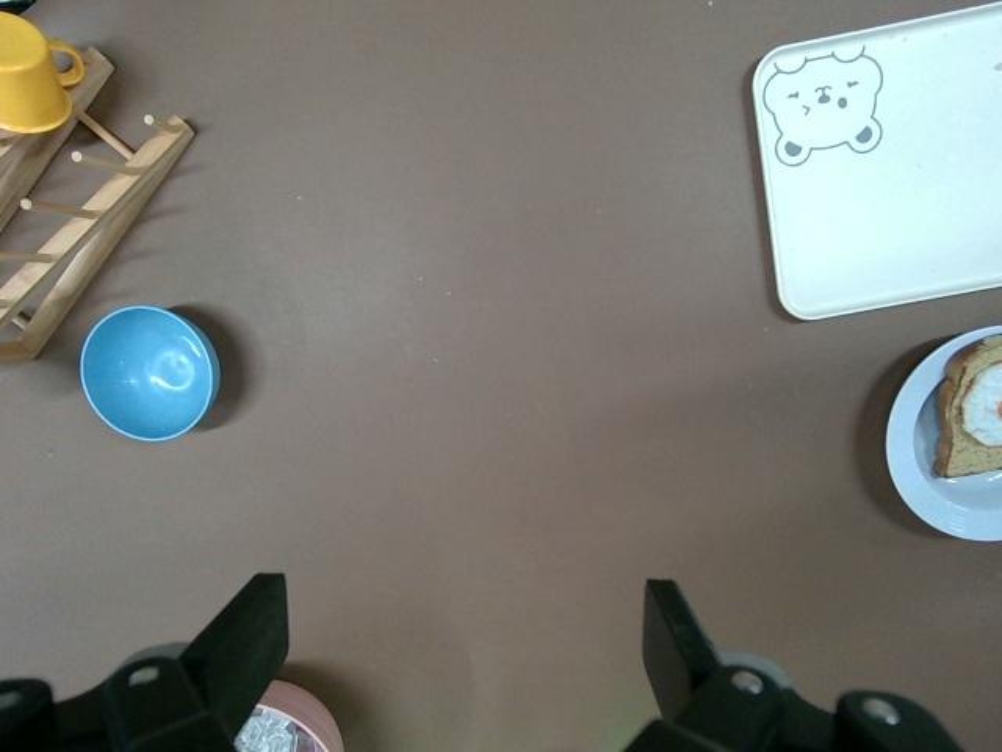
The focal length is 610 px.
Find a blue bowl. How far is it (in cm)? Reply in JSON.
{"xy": [147, 361], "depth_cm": 63.0}
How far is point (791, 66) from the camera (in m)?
0.587
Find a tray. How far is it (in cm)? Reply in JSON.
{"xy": [879, 121], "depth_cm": 59.3}
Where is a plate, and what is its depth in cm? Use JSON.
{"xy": [962, 508], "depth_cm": 61.9}
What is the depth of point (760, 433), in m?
0.640
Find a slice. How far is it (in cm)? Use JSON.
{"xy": [968, 447], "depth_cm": 60.6}
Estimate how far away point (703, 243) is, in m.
0.616
